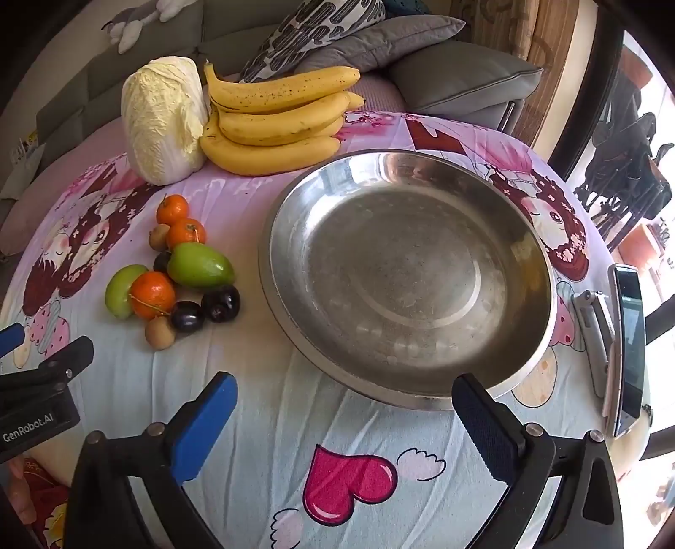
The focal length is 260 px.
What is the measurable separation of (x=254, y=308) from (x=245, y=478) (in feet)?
0.387

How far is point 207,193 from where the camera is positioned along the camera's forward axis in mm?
245

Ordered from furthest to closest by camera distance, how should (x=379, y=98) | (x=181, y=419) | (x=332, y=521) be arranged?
(x=379, y=98) > (x=332, y=521) > (x=181, y=419)

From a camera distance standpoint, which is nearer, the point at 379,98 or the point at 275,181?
the point at 275,181

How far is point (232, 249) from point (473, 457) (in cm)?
24.4

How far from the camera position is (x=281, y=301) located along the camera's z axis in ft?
0.494

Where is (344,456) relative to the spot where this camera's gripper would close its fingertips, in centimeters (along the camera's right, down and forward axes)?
(0.0, 5.6, 0.1)

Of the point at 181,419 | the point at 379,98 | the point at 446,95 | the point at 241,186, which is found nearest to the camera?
the point at 181,419

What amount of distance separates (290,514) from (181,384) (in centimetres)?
11.3

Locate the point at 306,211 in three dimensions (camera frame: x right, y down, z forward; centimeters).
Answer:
(-3.0, -7.3, 21.1)

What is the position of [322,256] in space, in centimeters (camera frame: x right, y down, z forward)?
(-1.6, -3.3, 20.4)

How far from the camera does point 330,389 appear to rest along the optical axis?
153 mm

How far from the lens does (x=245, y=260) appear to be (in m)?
0.203

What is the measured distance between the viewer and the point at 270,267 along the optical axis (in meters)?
0.164

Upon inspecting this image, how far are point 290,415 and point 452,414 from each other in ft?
0.335

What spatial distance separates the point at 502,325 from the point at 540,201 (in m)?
0.214

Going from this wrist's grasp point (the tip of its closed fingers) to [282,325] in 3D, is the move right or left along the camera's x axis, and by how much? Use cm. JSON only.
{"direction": "left", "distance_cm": 3.5}

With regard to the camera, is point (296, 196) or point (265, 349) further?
point (296, 196)

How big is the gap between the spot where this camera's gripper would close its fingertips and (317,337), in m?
0.034

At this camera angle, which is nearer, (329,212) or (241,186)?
(329,212)

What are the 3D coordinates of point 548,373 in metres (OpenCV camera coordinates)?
(0.162, 0.059, 0.150)

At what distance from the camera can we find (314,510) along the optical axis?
113mm

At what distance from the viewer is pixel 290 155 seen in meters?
0.256

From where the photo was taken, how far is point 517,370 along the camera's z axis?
0.422 ft

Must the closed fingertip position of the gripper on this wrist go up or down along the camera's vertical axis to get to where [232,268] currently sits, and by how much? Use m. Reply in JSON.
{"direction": "up", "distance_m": 0.060}

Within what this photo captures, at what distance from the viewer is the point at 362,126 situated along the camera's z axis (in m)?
0.329

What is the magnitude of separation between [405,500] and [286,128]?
0.336m
